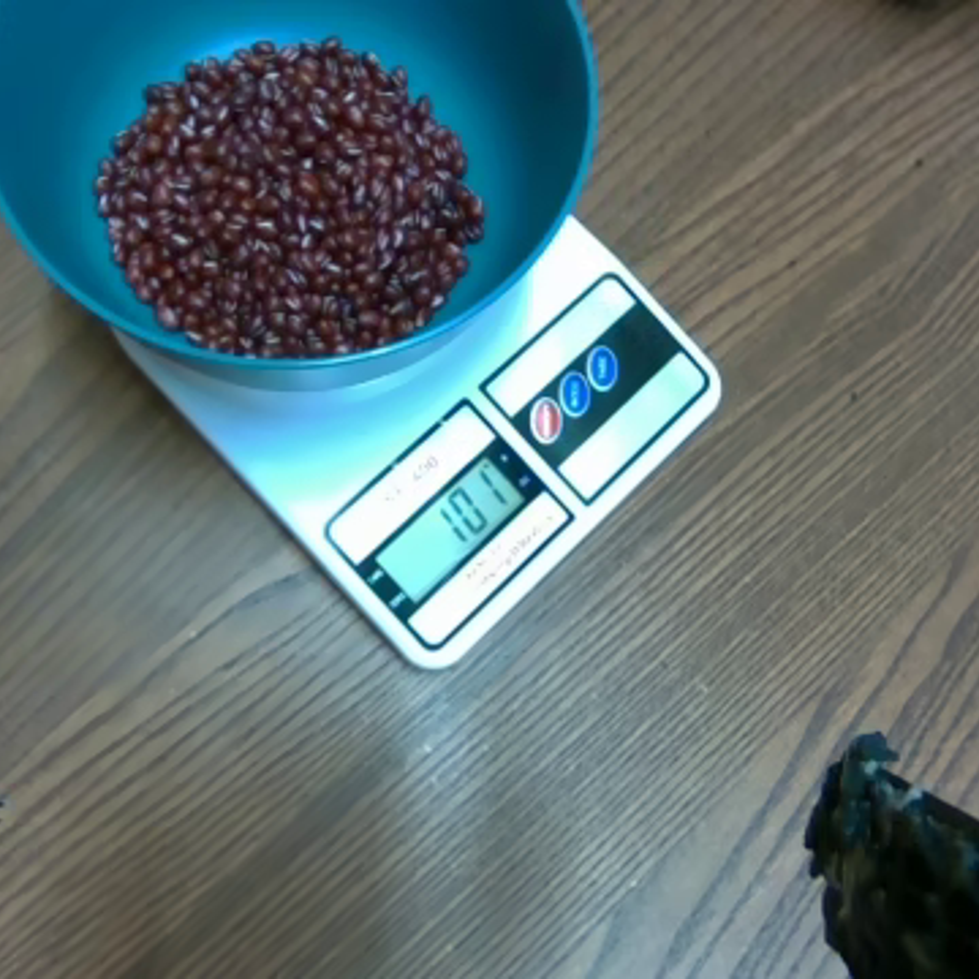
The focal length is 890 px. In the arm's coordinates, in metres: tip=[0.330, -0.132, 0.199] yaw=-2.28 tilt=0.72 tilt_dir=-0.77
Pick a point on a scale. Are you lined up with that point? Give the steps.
Scale: at (447, 471)
Going straight down, the gripper lands at: (372, 757)
Gap right in the image ≈ 0.023 m
Gap up in the image ≈ 0.092 m
Image right, in the arm's axes = (cos(yaw), sin(yaw)) = (cos(-2.28), sin(-2.28)) = (-0.651, -0.759)
Image up, in the arm's axes = (-sin(yaw), cos(yaw)) = (0.759, -0.651)
Move = gap right · image right + gap up · image up = 0.023 · (-0.651, -0.759) + 0.092 · (0.759, -0.651) = (0.055, -0.077) m
Goal = tip + move = (0.330, -0.132) + (0.055, -0.077) = (0.385, -0.209) m
Length of the move = √(0.055² + (-0.077)²) = 0.095 m
Lined up (within 0.02 m)? 0.095 ≥ 0.02, so no
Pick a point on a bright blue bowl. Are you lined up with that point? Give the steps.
Bright blue bowl: at (496, 55)
Going straight down, the gripper lands at: (372, 757)
Gap right in the image ≈ 0.034 m
Gap up in the image ≈ 0.217 m
Image right, in the arm's axes = (cos(yaw), sin(yaw)) = (cos(-2.28), sin(-2.28)) = (-0.651, -0.759)
Image up, in the arm's axes = (-sin(yaw), cos(yaw)) = (0.759, -0.651)
Move = gap right · image right + gap up · image up = 0.034 · (-0.651, -0.759) + 0.217 · (0.759, -0.651) = (0.143, -0.167) m
Goal = tip + move = (0.330, -0.132) + (0.143, -0.167) = (0.473, -0.299) m
Length of the move = √(0.143² + (-0.167)²) = 0.220 m
Lined up (within 0.02 m)? 0.220 ≥ 0.02, so no
